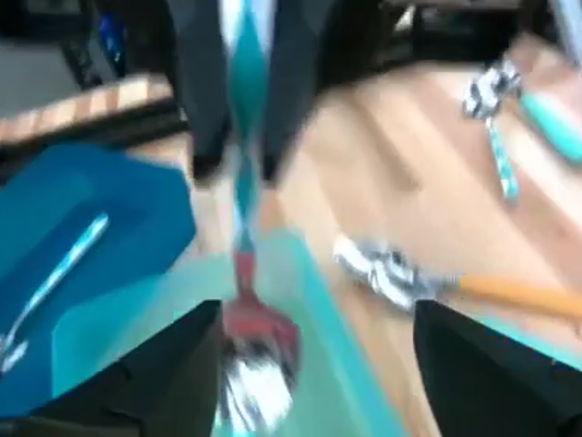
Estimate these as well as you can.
The 3D distance between the spot at pixel (528,407) and the spot at pixel (403,147) comes to 46 cm.
The spot at pixel (316,398) is at a depth of 33 cm.
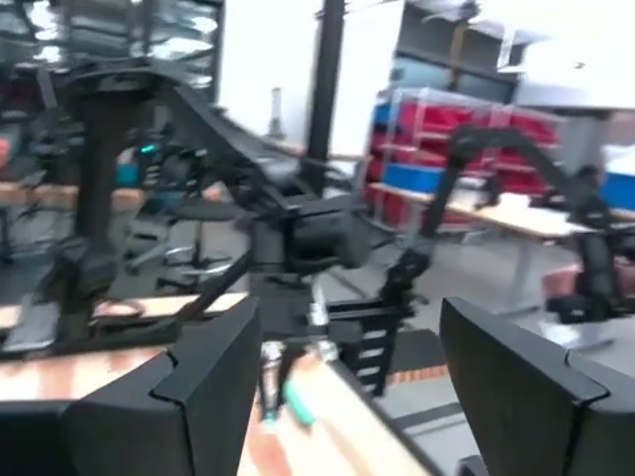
The 3D distance between the spot at pixel (19,187) and the spot at pixel (523,68) comes to 566 cm.
The spot at pixel (572,341) is at a depth of 284 cm.
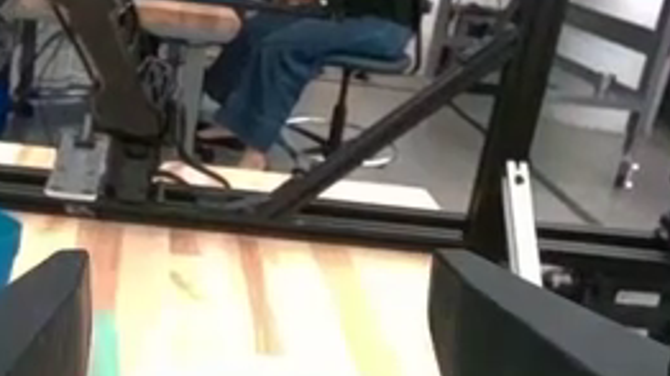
The 3D distance between the spot at pixel (425,292) and the spot at pixel (129,129) comes to 31 cm.
The spot at pixel (354,29) is at a depth of 226 cm.
